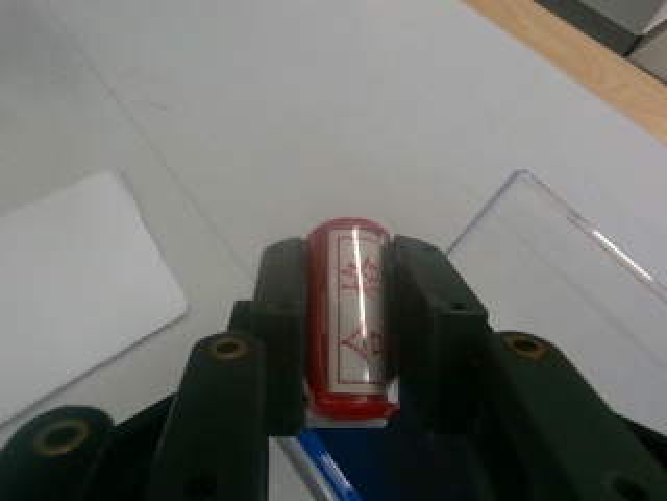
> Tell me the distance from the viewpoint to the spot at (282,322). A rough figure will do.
Somewhere near 7 cm.
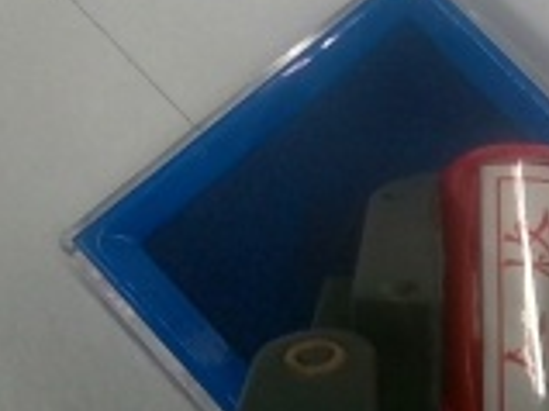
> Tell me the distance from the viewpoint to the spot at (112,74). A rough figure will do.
Somewhere near 17 cm.
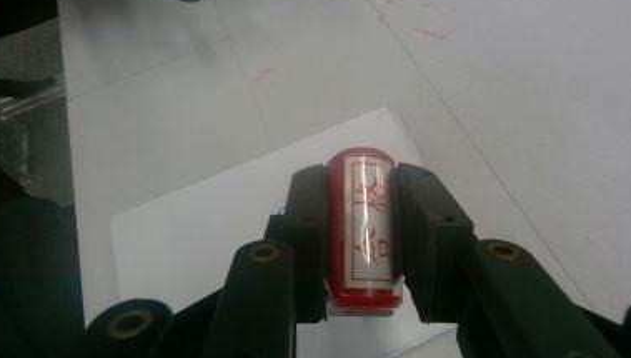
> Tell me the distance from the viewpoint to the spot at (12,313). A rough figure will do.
Somewhere near 26 cm.
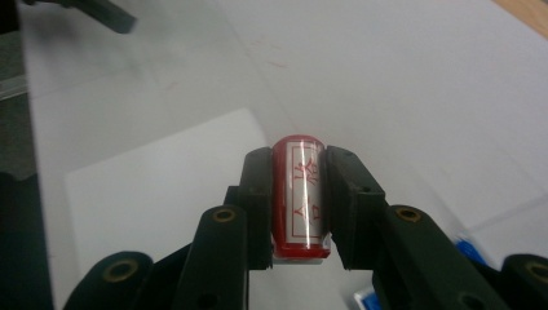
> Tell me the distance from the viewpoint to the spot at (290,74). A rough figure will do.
Somewhere near 27 cm.
